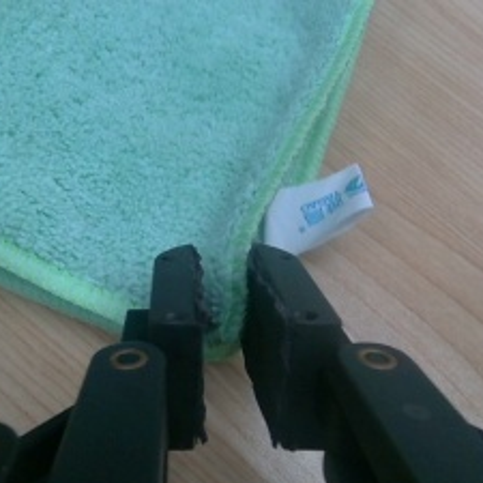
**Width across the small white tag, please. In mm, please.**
16mm

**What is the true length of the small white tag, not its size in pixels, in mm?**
25mm

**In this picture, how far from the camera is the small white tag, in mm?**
114mm

